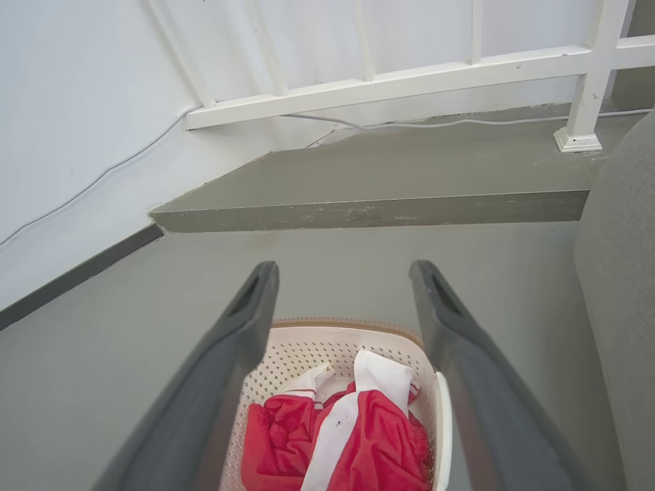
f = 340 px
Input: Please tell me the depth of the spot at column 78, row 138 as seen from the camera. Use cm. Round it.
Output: 71
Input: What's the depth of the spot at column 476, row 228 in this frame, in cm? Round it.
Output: 64
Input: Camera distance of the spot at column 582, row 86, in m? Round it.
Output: 0.56
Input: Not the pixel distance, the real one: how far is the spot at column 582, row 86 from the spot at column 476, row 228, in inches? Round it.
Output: 12
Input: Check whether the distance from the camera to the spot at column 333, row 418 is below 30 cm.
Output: no
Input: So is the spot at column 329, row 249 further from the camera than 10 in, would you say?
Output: yes
